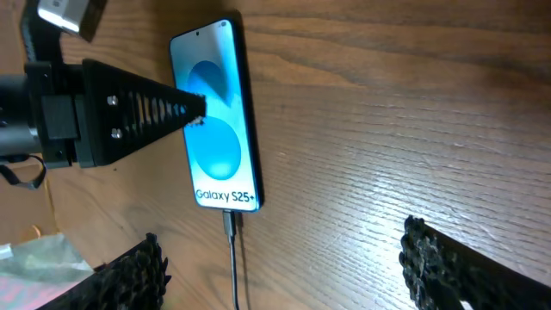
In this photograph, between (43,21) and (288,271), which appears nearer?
(43,21)

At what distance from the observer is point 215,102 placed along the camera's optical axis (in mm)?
234

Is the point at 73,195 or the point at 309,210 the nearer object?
the point at 309,210

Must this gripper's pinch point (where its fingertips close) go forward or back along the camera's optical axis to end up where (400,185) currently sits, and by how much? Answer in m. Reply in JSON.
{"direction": "forward", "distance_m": 0.066}

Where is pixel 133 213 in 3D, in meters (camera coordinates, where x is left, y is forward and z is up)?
(0.209, 0.418, -0.091)

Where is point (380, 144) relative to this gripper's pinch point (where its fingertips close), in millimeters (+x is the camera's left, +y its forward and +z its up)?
(-63, 70, 40)

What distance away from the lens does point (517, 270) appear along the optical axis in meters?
0.133

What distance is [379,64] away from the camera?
0.513ft

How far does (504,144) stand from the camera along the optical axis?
0.128 metres

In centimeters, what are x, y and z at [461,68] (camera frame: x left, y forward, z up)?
(-9.1, 13.3, 4.1)

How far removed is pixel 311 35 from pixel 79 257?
3.374 feet

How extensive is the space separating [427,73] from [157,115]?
16.8 cm

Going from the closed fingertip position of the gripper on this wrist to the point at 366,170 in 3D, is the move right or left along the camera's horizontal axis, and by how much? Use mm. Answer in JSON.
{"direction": "right", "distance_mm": 58}

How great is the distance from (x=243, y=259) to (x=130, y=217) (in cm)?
25.2

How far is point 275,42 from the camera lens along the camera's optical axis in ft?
0.650

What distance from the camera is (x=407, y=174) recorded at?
6.20 inches

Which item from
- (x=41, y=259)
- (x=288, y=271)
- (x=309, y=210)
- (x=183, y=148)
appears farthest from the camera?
(x=41, y=259)

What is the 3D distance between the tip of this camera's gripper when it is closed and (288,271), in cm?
15.2

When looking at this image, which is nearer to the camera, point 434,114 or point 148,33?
point 434,114

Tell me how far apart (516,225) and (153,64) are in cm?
33.0

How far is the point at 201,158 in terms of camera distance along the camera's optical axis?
0.847 ft

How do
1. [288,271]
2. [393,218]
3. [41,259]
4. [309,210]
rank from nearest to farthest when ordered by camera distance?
1. [393,218]
2. [309,210]
3. [288,271]
4. [41,259]

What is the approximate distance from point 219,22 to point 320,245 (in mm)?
186

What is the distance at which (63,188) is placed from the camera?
26.03 inches

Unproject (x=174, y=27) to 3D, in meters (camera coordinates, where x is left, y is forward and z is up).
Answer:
(0.096, 0.270, 0.122)

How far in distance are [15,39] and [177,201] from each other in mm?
673

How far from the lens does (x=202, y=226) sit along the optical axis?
0.303m
